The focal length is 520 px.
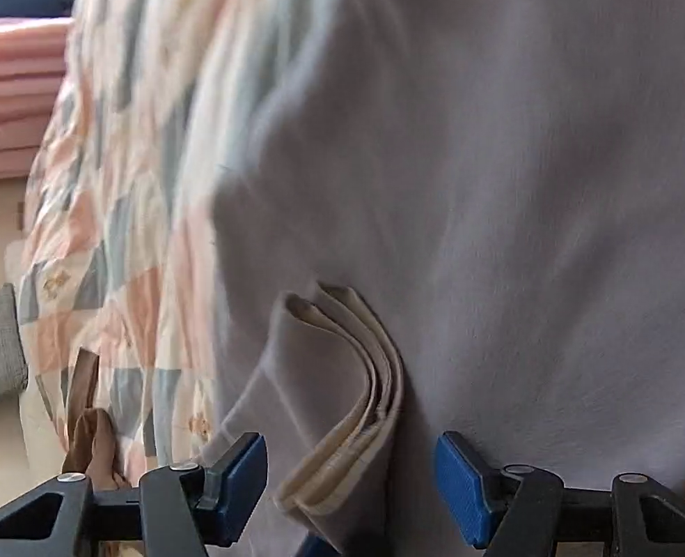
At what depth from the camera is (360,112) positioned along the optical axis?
16.1 centimetres

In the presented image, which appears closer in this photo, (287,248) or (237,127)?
(287,248)

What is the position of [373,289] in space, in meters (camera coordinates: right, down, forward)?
(0.010, 0.004, 0.174)

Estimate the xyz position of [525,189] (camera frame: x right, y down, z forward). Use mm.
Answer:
(44, -22, 121)

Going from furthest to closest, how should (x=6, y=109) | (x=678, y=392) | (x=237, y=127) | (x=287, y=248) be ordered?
(x=6, y=109) → (x=237, y=127) → (x=287, y=248) → (x=678, y=392)

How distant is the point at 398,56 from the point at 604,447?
0.395ft

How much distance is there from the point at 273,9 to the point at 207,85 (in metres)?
0.106

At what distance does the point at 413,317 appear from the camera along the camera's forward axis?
0.160m

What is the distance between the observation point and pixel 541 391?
126 mm

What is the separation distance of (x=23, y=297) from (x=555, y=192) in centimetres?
121.2

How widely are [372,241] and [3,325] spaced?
159.9 centimetres

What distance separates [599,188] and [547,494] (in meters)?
0.067

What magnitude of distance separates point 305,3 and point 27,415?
147.3 cm

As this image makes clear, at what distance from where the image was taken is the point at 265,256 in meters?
0.214

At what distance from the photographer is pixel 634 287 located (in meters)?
0.102

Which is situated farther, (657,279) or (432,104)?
(432,104)

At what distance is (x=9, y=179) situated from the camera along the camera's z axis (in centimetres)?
186.6

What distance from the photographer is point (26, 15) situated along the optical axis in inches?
64.58

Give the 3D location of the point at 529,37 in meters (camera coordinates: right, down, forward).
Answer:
(0.044, -0.059, 0.111)

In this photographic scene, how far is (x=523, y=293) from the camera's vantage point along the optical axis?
127 mm

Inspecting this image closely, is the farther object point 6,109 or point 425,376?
point 6,109

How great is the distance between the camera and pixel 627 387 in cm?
10.6

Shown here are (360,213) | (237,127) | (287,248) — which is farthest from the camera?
(237,127)
